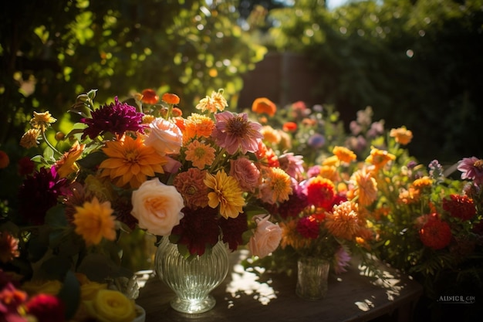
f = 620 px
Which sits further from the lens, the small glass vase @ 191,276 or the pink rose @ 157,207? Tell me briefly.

That's the small glass vase.

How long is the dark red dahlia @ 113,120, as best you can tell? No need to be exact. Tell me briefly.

Roughly 97mm at its longest.

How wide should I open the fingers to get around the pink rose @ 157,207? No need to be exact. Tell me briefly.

I'd say 83mm.

